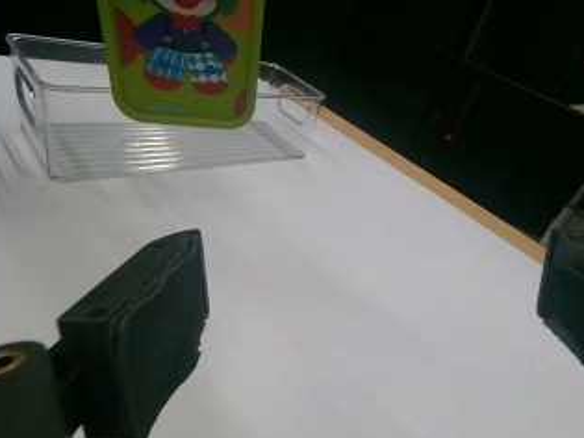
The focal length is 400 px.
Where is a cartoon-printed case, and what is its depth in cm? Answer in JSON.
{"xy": [182, 43], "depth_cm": 19.9}
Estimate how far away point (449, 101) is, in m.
1.853
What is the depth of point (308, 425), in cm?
20.2
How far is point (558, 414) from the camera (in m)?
0.260
